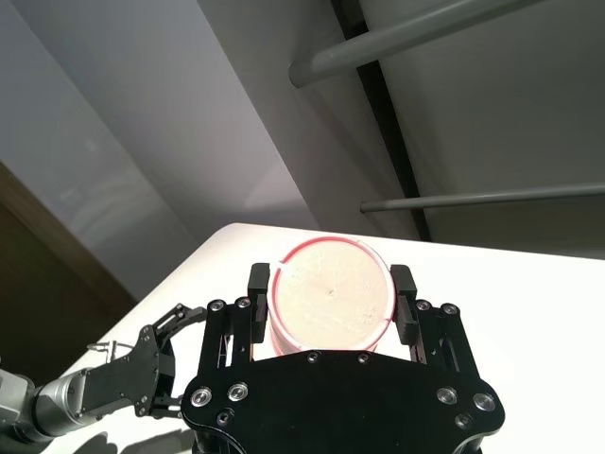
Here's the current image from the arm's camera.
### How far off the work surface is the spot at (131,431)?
It's 0.0 cm up.

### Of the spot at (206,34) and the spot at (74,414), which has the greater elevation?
It's the spot at (206,34).

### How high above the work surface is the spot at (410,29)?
Its height is 23.2 cm.

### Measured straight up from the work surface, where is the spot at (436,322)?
Its height is 23.5 cm.

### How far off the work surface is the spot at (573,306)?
Its height is 0.0 cm.

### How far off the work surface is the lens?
It's 35.2 cm up.

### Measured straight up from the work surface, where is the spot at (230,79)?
Its height is 28.7 cm.

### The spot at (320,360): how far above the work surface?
Its height is 26.0 cm.

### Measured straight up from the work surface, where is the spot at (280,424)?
It's 26.6 cm up.

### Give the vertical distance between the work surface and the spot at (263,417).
Its height is 26.8 cm.

